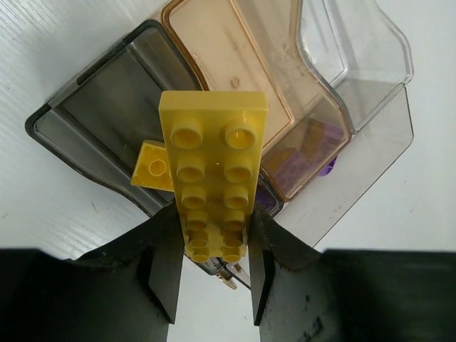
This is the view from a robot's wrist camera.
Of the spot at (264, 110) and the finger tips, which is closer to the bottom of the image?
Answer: the finger tips
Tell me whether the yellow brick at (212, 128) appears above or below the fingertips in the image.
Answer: above
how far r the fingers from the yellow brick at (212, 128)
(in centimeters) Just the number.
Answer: 6.7
